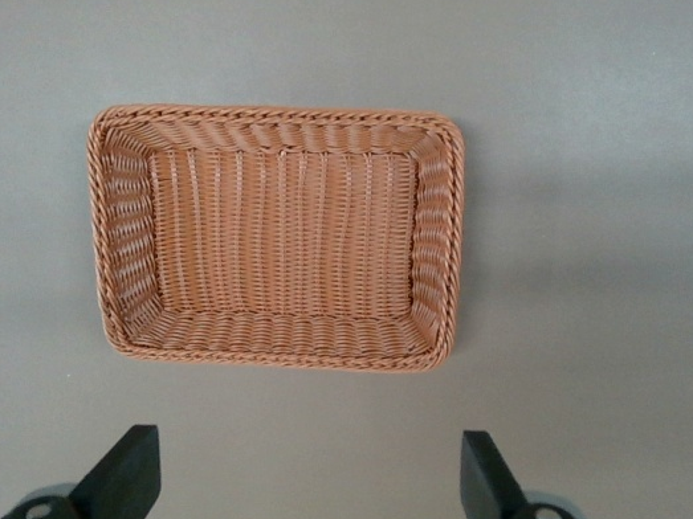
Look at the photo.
how wide the brown basket is?
=> 9.6 inches
How much length does the brown basket have?
=> 13.6 inches
From this vantage point, how far off is the brown basket?
=> 21.2 inches
